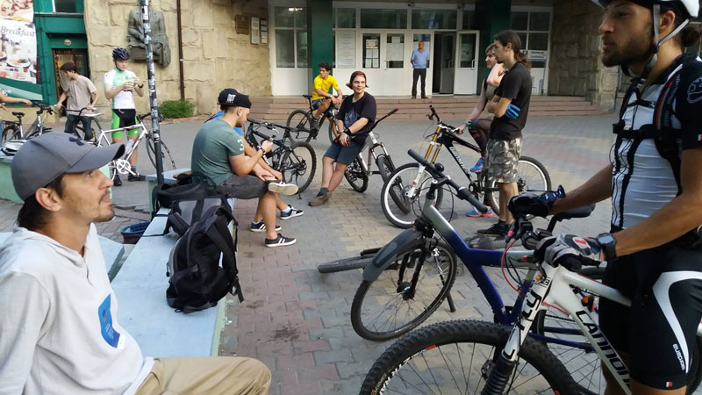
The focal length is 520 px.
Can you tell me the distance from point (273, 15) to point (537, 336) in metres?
19.3

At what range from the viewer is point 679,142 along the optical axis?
1.73 m

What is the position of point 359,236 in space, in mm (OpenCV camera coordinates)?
(91, 425, 5672)

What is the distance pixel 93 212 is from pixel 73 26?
1828 centimetres

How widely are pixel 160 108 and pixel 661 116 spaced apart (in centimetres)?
1613

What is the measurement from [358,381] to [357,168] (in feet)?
15.0

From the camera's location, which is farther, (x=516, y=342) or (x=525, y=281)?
(x=525, y=281)

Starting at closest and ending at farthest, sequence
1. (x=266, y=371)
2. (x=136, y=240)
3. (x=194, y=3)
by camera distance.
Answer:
(x=266, y=371)
(x=136, y=240)
(x=194, y=3)

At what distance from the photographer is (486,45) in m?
20.4

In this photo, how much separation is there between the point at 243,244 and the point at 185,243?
2.30 metres

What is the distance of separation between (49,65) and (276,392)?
1809 centimetres

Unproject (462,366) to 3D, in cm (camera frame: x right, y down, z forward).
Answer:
(49, 75, 230)

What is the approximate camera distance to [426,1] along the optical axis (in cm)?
2011

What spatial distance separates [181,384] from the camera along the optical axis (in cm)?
199

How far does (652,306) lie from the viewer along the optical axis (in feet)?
6.05

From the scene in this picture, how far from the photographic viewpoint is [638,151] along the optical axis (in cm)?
188

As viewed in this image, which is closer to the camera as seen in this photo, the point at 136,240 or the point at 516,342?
the point at 516,342

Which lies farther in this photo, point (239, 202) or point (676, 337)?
point (239, 202)

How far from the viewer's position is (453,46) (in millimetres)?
21234

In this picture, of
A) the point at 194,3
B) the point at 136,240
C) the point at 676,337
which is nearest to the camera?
the point at 676,337

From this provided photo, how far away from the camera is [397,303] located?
3627 mm

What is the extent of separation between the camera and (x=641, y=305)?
1890 mm

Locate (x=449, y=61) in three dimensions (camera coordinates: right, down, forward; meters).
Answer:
(4.07, -5.62, 21.48)
